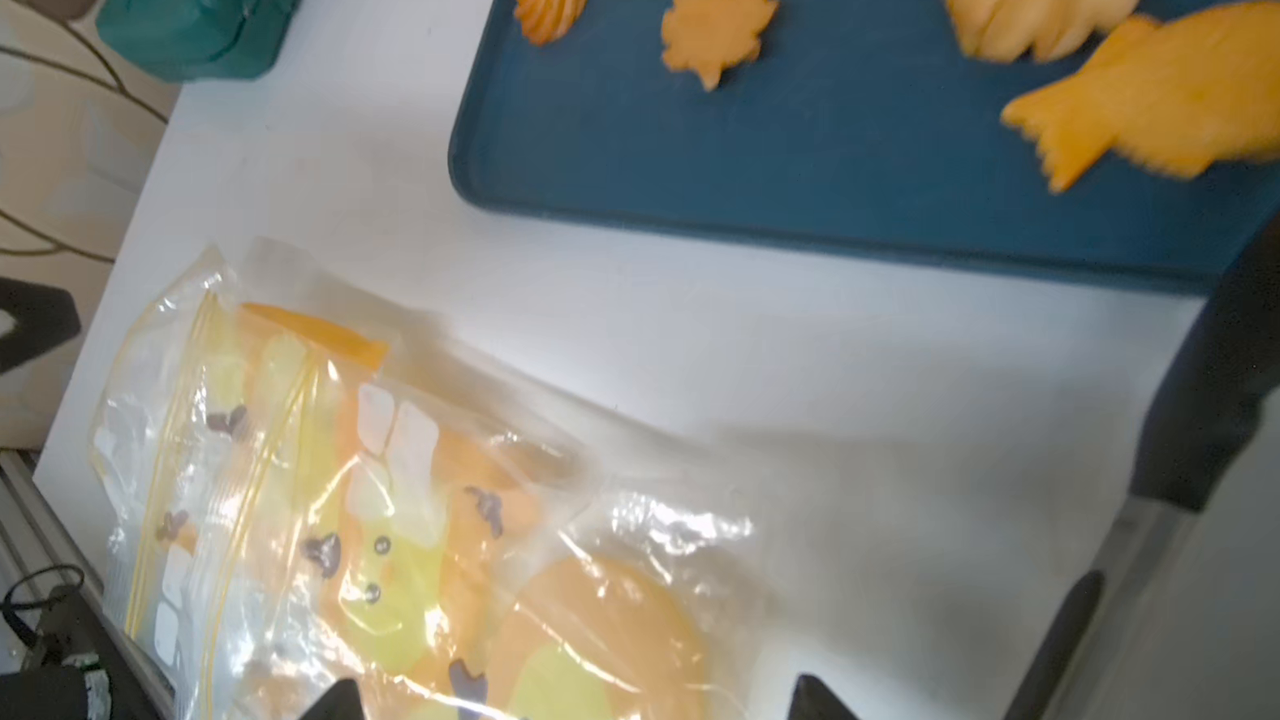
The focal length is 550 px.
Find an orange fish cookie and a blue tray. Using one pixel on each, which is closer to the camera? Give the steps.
Orange fish cookie: at (1212, 88), depth ≈ 13.6 cm
Blue tray: at (843, 148), depth ≈ 18.4 cm
Comparison: 13.6 < 18.4
Closer to the camera: orange fish cookie
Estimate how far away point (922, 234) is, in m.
0.17
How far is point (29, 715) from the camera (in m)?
0.30
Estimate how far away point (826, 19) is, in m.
0.20
